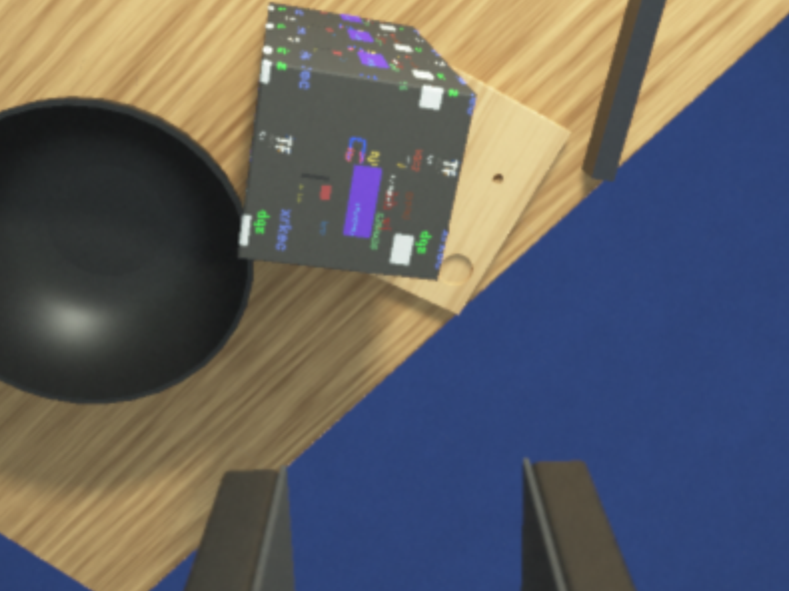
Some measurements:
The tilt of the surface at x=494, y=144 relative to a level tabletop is 0 degrees.
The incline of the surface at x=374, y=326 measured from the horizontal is 0 degrees.
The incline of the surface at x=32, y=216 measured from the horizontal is 10 degrees.
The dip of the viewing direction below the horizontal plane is 64 degrees.
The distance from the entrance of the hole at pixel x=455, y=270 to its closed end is 4 mm.
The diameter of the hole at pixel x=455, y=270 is 20 mm.
